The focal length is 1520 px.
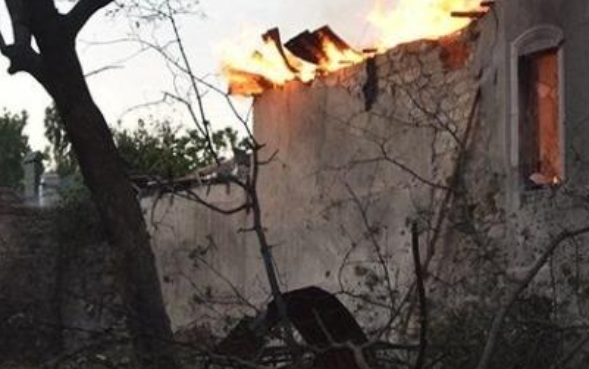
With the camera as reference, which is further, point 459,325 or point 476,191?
point 476,191

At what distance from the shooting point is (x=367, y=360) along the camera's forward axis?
35.2ft

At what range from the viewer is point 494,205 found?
1462 centimetres

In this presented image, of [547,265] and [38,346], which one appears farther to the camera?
[38,346]

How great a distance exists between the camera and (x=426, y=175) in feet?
51.9

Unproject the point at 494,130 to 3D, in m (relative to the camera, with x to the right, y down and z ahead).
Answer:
(1.95, -0.53, 14.75)

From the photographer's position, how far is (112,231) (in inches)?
569

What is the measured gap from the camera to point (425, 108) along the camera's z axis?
1564cm

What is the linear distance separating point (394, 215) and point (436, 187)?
2.44m

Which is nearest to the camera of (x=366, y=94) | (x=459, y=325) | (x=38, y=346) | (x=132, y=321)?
(x=459, y=325)

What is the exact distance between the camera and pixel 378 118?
665 inches

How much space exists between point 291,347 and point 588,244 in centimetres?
344

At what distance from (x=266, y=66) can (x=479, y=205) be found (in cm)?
486

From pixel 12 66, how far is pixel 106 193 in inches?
66.0

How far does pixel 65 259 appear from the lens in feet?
81.0

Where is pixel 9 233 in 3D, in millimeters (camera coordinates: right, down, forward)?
(-4455, 754, 24348)

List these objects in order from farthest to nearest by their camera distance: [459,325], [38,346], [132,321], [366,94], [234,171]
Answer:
[38,346], [234,171], [366,94], [132,321], [459,325]

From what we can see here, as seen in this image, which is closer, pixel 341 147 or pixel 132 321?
pixel 132 321

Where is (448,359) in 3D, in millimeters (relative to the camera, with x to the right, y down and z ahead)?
(1140, 1293, 11228)

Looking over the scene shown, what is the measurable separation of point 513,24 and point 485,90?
2.68 ft

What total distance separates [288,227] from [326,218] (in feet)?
3.70

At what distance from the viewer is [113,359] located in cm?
1317

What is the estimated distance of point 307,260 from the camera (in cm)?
1801
